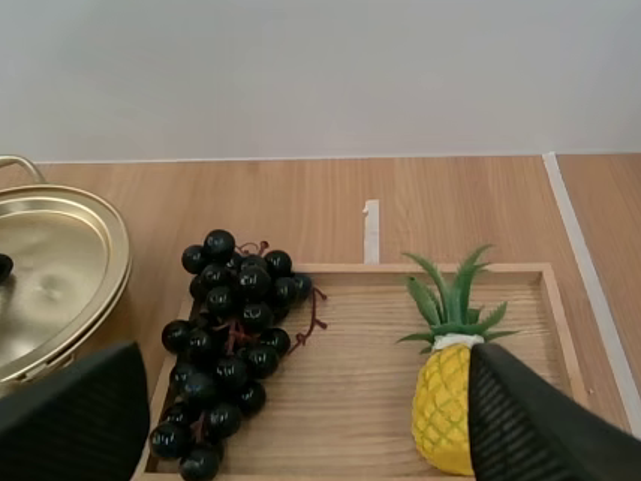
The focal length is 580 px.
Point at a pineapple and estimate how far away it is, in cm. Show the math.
Position in the image: (456, 325)
Edge pixels: (451, 282), (469, 473)
Span in pixels = √((469 − 451)² + (473 − 282)²) = 192 px
Physical span ≈ 10.6 cm
Depth = focal length × physical span ÷ span in pixels = 580 × 10.6 ÷ 192 = 32.0 cm
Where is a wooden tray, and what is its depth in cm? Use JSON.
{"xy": [330, 444], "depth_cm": 34.2}
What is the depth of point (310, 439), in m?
0.344
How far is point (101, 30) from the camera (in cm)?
45.6
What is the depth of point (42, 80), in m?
0.488
